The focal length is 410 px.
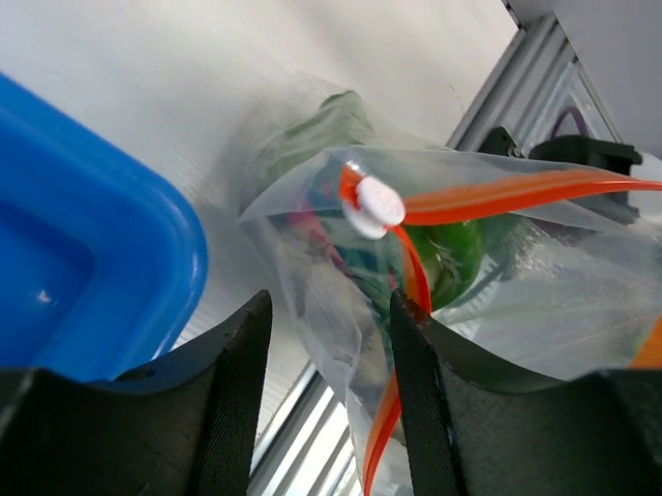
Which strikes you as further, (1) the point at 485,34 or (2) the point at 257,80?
(1) the point at 485,34

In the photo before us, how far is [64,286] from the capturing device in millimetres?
251

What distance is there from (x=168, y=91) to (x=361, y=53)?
0.183 meters

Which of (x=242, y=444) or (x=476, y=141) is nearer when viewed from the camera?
(x=242, y=444)

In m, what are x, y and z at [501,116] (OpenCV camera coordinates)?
(0.199, -0.152, 0.468)

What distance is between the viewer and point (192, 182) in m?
0.293

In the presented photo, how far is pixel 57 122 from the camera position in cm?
15.2

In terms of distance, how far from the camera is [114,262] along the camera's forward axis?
0.818 ft

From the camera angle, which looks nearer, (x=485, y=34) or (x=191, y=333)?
(x=191, y=333)

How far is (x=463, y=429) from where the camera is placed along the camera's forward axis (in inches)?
2.57

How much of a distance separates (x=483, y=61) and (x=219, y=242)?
0.370m

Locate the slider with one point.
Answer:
[374, 205]

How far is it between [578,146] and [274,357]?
296mm

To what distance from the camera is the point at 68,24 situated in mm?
258

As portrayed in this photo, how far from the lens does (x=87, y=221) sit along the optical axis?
23.1 cm

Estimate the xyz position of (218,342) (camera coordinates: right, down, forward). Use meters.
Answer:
(-0.027, 0.023, 0.095)

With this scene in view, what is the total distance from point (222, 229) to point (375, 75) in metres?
0.209

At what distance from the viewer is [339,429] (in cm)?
34.8
